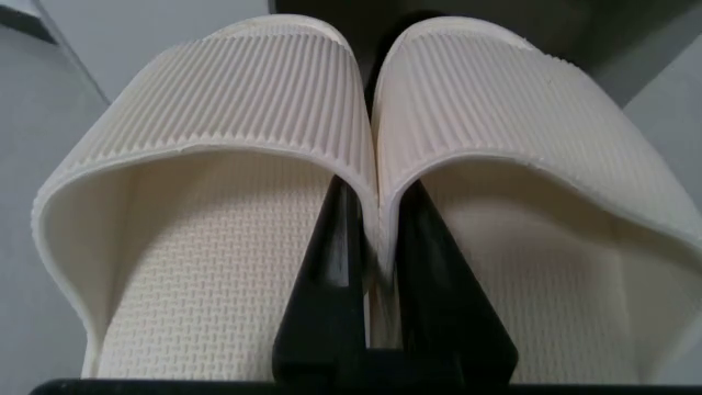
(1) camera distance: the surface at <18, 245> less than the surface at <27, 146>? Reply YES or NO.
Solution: YES
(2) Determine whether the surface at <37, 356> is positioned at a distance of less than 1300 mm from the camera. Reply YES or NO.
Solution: YES
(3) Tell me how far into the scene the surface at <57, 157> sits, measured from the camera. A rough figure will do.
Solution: 889 mm
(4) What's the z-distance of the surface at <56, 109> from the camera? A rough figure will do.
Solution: 977 mm
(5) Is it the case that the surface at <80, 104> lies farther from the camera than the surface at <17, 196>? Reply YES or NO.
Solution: YES
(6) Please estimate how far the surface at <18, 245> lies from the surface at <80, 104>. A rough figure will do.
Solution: 424 mm
